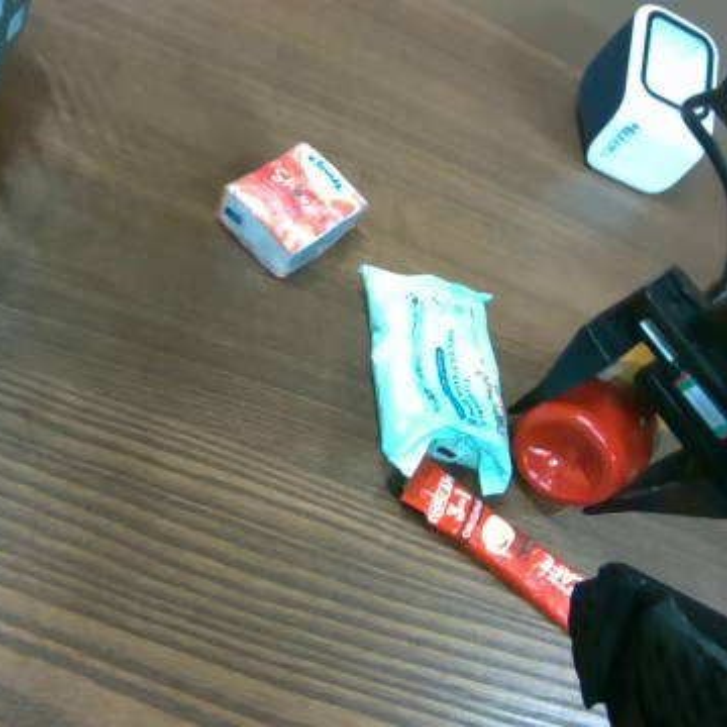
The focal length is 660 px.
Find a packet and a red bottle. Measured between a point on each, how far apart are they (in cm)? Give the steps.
Packet: pixel (441, 402), depth ≈ 31.3 cm
Red bottle: pixel (584, 435), depth ≈ 31.9 cm
Difference in the image plane ≈ 7.4 cm
Depth difference = 31.9 − 31.3 = 0.6 cm
Total distance = √(difference in the image plane² + depth difference²) = √(7.4² + 0.6²) = 7.4 cm
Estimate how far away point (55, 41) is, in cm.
39.0
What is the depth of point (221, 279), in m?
0.348
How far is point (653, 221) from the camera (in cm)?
54.7
